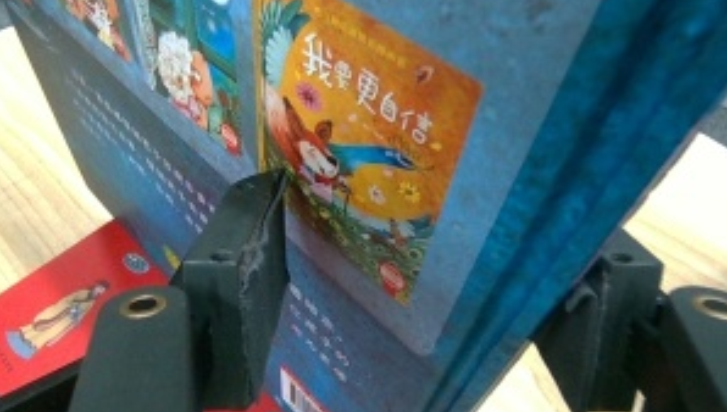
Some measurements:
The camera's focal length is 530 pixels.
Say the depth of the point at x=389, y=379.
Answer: 115mm
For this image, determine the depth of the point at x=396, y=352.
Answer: 103mm
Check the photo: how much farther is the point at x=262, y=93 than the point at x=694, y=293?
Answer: 20mm
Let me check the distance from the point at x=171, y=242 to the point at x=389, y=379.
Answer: 133mm
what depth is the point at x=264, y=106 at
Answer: 92mm
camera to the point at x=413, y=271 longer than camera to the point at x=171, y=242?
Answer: No
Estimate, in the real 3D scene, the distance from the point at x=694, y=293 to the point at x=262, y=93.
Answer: 71mm
